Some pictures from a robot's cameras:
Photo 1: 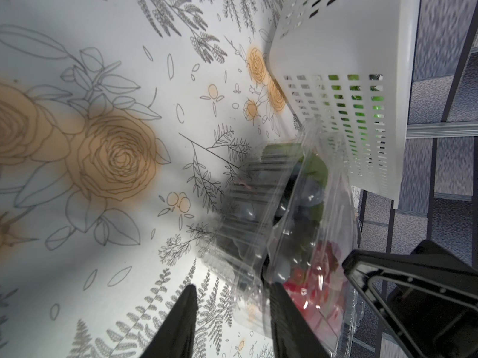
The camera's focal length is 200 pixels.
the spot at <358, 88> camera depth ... 15.2 centimetres.
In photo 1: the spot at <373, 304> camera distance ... 13.4 centimetres.
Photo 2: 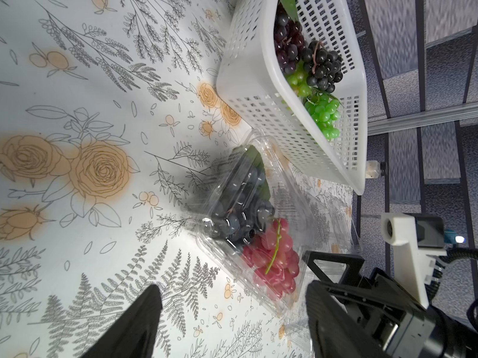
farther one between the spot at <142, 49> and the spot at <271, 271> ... The spot at <271, 271>.
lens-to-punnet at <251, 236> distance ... 20.8 centimetres.
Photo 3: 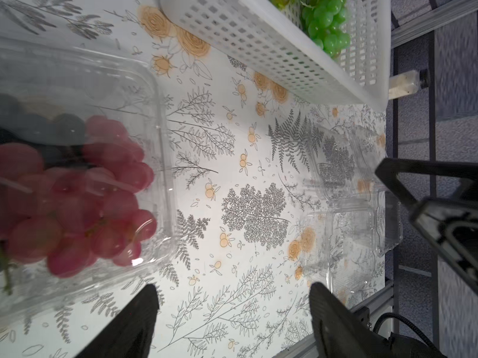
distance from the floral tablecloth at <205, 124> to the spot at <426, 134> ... 69.9 centimetres.
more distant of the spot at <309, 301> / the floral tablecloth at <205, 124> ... The floral tablecloth at <205, 124>.
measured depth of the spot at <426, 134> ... 61.1 centimetres.
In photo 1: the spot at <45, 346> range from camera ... 8.1 centimetres.
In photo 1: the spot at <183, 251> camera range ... 13.5 centimetres.
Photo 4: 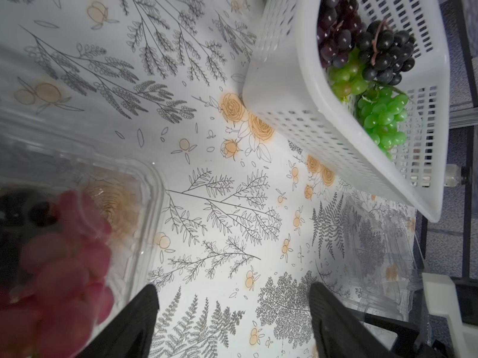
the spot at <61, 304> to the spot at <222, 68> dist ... 19.8 centimetres.
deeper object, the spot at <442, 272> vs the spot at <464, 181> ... The spot at <442, 272>.
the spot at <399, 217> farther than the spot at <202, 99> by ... 33.2 centimetres.
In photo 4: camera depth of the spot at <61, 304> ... 7.9 centimetres.
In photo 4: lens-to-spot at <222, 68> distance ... 19.6 centimetres.
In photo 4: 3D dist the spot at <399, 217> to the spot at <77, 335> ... 63.4 centimetres.
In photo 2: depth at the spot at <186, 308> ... 20.9 centimetres.
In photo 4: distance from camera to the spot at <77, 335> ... 8.0 centimetres.
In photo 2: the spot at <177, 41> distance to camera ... 21.3 centimetres.
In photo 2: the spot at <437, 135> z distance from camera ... 70.1 centimetres.
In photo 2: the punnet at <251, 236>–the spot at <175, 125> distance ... 13.3 centimetres.
